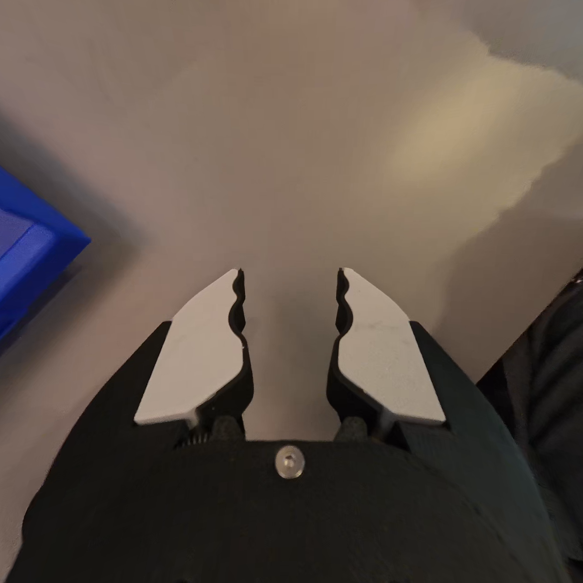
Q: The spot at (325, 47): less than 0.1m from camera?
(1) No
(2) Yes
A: (1)
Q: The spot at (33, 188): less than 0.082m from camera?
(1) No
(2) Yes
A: (1)
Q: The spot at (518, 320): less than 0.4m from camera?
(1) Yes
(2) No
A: (1)
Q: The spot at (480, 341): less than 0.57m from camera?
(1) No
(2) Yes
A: (2)
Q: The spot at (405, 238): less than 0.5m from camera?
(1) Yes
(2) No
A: (1)
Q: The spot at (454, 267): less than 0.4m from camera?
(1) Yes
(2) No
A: (1)
